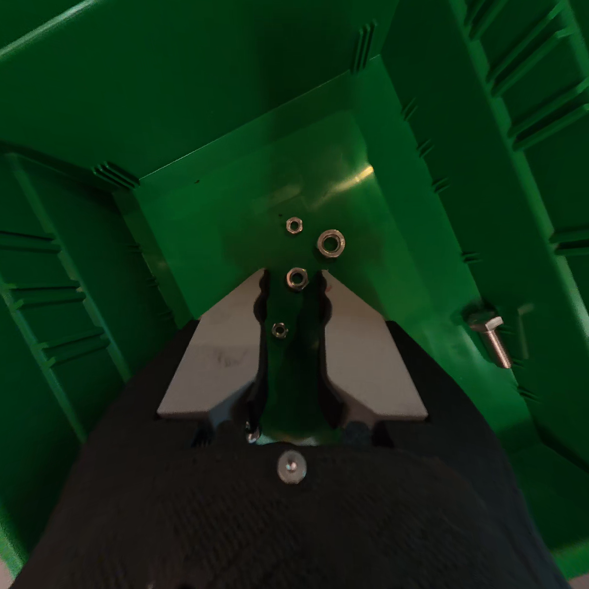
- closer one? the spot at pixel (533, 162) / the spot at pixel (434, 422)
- the spot at pixel (434, 422)
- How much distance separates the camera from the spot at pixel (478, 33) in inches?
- 3.7 inches
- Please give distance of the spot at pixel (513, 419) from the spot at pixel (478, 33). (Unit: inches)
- 8.0 inches
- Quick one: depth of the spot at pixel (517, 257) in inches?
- 4.7 inches
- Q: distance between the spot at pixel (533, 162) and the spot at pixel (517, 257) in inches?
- 1.7 inches
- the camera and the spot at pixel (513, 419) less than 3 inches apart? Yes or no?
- no
